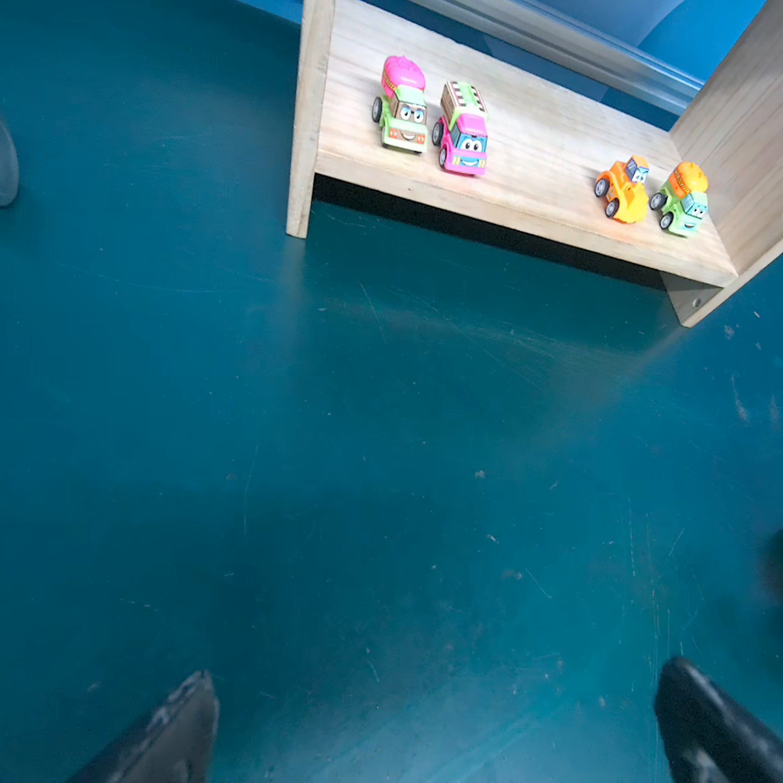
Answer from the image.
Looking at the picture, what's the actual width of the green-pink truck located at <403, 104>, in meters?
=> approx. 0.033 m
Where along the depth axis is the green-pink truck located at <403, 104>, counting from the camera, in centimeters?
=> approx. 26.8 cm
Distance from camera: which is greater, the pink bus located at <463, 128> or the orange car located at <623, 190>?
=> the orange car
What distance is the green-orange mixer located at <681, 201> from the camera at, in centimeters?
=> approx. 35.7 cm
